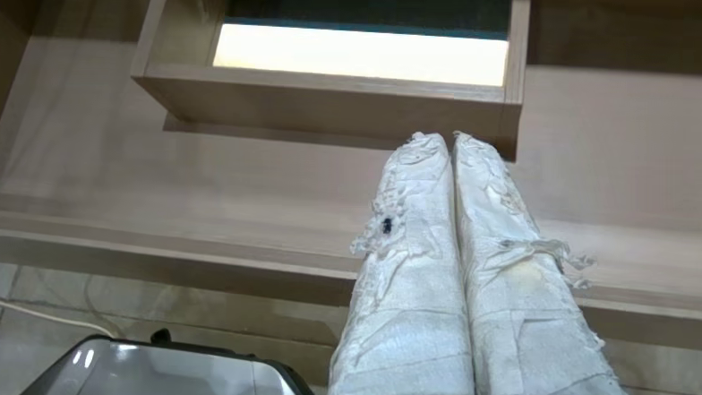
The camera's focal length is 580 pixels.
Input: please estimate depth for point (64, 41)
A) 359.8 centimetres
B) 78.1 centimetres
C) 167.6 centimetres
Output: B
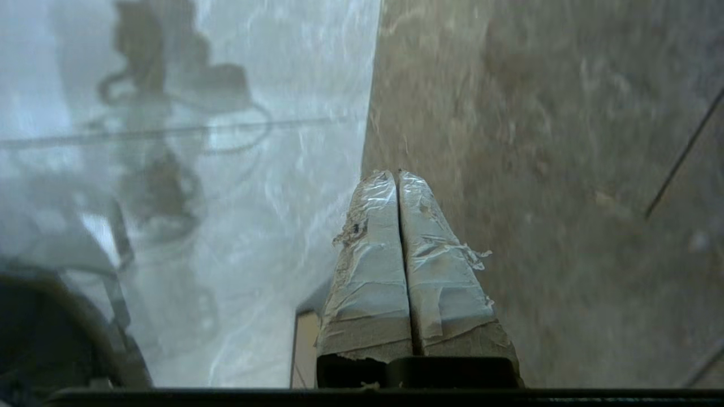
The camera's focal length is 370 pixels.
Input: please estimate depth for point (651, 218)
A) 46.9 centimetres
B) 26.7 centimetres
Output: B
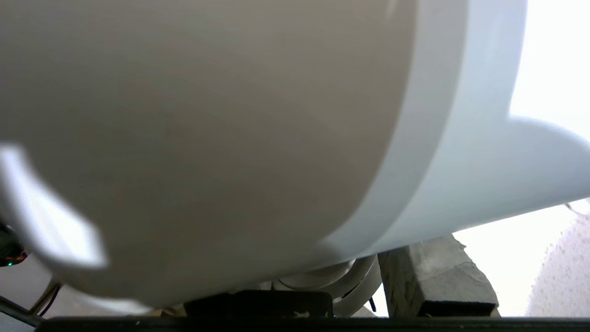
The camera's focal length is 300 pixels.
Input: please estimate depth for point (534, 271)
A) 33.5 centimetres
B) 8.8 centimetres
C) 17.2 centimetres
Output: A
